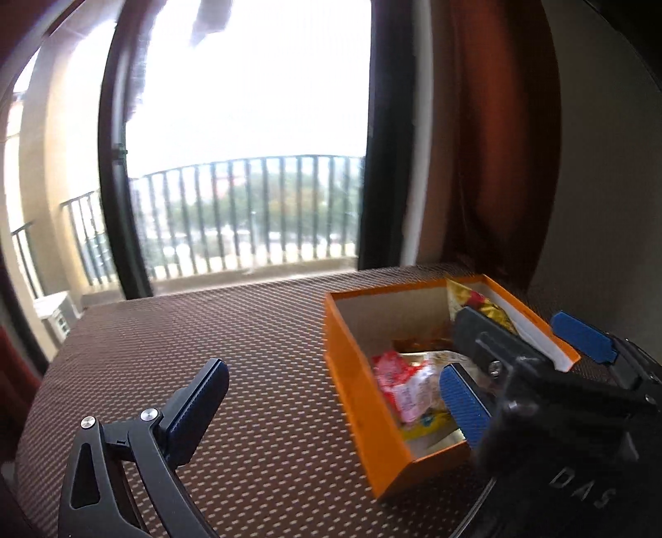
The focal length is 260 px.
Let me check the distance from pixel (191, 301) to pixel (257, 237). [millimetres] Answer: Approximately 296 millimetres.
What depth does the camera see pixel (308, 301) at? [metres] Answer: It's 0.503 metres away.
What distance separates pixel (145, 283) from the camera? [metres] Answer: Somewhere near 0.612 metres.
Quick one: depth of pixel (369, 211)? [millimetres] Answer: The depth is 712 millimetres.
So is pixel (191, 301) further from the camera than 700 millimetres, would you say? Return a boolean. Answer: false
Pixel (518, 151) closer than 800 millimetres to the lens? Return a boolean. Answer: true
